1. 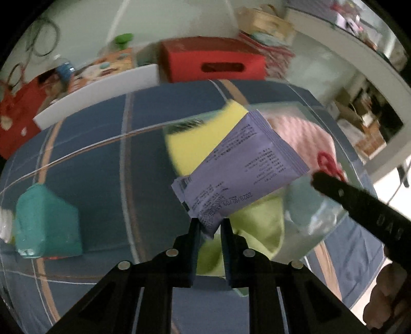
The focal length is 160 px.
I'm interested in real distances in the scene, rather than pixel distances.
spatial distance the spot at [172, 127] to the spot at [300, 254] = 244 mm
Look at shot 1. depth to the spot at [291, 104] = 285 mm
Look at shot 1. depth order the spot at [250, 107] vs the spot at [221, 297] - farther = The spot at [250, 107]
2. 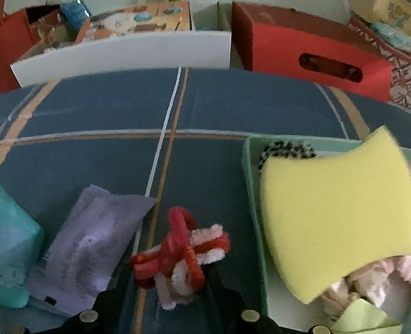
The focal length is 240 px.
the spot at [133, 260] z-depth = 116 mm
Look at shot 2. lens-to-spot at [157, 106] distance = 266 mm
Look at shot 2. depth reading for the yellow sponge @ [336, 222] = 108 mm
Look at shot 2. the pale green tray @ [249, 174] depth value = 168 mm
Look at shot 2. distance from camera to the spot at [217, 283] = 93 mm
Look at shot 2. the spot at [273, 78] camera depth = 327 mm
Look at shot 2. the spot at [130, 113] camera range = 260 mm
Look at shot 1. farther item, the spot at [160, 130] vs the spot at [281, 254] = The spot at [160, 130]
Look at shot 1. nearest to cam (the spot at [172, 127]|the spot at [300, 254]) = The spot at [300, 254]
